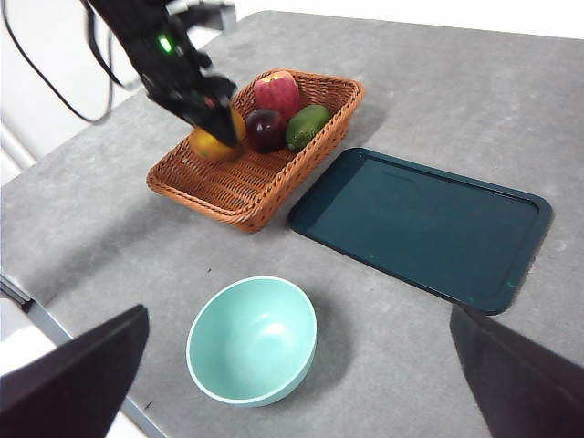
The surface at (380, 78) is how far from the camera, in metres? Just the number. -> 0.693
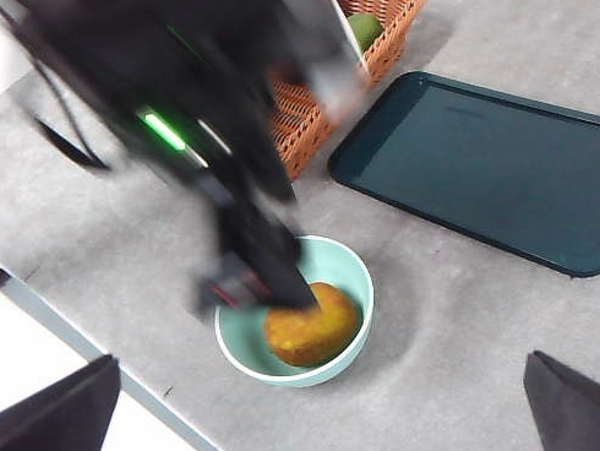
The surface at (440, 10) is how far from the camera, in metres? Just the number. -> 0.653
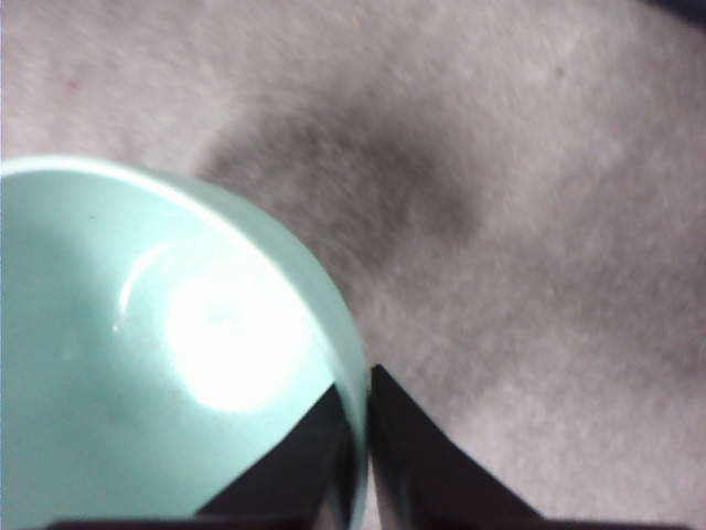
The surface at (420, 202) is how far from the camera, in metres? Just the number. -> 0.148
